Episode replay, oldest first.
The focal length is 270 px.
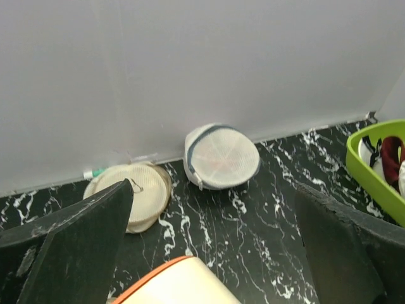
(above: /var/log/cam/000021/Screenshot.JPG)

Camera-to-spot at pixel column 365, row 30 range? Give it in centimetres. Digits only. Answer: 65.1
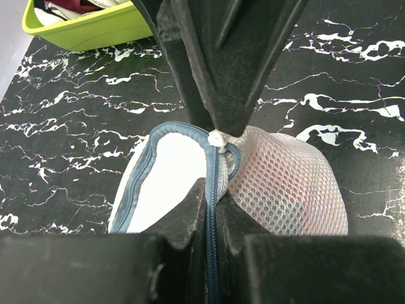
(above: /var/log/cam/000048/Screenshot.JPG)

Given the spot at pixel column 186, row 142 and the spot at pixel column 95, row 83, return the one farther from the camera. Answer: spot at pixel column 95, row 83
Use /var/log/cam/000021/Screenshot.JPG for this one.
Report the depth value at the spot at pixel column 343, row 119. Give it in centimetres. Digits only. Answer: 86.1
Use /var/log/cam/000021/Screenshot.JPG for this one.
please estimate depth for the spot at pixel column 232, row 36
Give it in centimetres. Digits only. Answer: 56.6
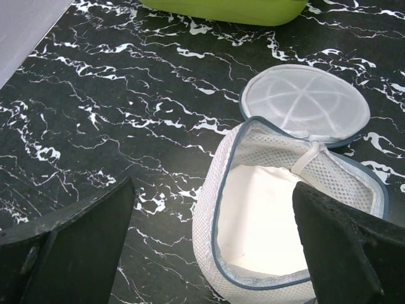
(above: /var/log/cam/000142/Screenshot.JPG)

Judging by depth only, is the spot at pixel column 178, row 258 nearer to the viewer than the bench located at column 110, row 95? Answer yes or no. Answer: Yes.
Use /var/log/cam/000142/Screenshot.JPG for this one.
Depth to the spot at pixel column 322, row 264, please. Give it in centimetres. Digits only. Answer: 10.5
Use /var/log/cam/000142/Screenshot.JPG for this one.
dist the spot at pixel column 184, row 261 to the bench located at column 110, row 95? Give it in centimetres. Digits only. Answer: 28.3
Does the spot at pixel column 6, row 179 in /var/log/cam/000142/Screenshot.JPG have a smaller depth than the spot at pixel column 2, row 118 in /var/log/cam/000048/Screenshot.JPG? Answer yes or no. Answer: Yes.
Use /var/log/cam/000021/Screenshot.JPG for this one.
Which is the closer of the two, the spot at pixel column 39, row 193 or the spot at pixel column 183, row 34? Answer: spot at pixel column 183, row 34
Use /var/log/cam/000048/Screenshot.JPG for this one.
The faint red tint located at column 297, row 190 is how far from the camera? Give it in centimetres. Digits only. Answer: 16.3
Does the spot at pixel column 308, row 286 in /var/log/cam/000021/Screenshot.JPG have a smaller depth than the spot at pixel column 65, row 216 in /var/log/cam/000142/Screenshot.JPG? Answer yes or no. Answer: No.
